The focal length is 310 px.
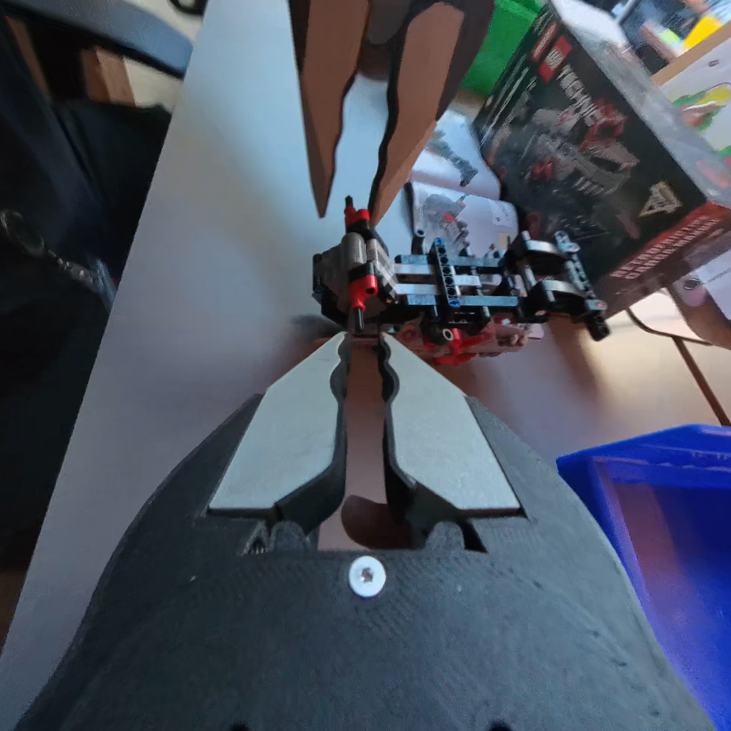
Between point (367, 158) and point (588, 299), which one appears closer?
point (588, 299)

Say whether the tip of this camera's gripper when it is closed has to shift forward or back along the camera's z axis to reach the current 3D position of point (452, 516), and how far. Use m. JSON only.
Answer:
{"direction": "back", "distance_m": 0.089}

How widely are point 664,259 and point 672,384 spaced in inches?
6.65

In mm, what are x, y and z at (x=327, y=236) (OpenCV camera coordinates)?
(-34, -118, 280)

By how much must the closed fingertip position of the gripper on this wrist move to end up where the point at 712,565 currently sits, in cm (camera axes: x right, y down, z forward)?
(28.5, 17.8, 9.9)

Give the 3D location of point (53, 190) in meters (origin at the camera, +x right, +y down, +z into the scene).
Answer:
(-0.244, -0.137, 0.240)

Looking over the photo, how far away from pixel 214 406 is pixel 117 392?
0.052 metres

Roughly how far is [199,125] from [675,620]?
1.850 ft

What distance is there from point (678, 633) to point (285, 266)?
0.397 meters

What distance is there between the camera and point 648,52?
65.62 inches

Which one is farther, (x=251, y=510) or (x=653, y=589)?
(x=653, y=589)

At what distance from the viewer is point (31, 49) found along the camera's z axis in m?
0.381

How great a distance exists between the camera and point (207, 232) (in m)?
0.242

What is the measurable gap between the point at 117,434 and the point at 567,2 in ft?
1.950

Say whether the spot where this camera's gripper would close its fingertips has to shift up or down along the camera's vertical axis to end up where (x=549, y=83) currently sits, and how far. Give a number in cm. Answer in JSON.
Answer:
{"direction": "up", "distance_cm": 28.4}

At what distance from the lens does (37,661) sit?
0.415 feet

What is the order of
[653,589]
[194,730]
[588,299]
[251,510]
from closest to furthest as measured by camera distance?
1. [194,730]
2. [251,510]
3. [588,299]
4. [653,589]

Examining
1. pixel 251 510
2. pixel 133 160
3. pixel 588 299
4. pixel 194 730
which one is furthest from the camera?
pixel 133 160

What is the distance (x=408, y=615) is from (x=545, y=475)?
0.045 meters

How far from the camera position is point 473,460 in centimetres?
7.5

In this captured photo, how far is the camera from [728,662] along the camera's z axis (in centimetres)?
21.9

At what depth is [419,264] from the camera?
0.196 metres

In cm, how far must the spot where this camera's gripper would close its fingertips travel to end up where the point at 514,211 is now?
31.4

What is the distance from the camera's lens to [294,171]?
0.995 ft

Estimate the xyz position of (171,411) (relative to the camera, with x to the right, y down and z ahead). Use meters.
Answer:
(-0.115, 0.027, 0.182)

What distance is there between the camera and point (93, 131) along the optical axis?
0.356 m

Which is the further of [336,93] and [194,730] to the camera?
[336,93]
